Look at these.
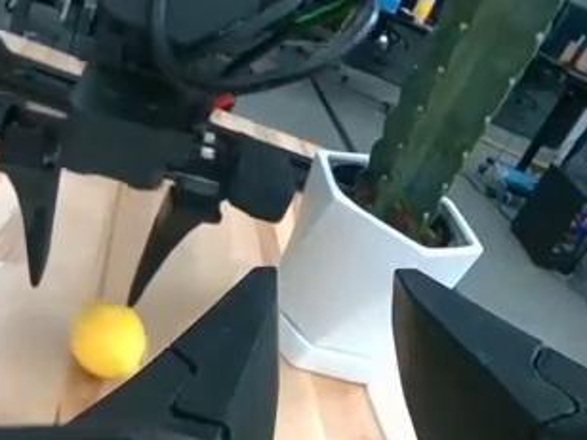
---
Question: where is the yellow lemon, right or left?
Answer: left

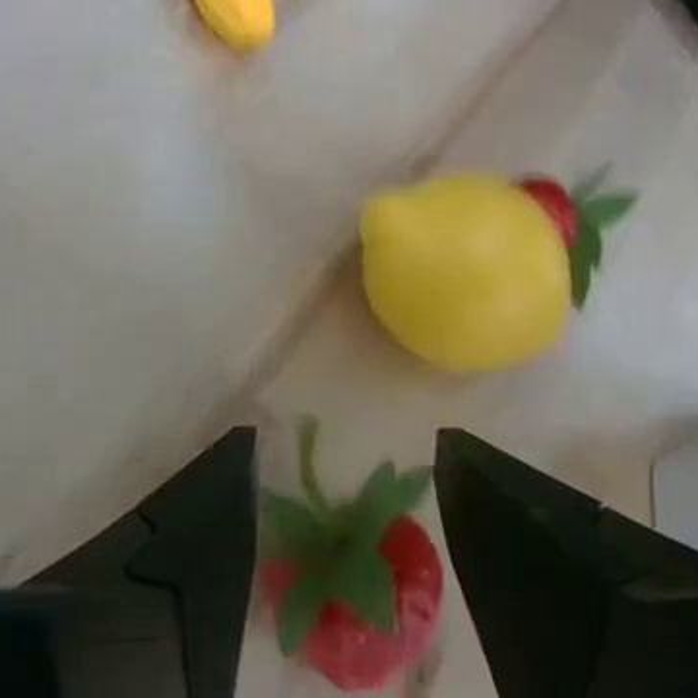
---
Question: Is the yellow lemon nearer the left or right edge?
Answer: right

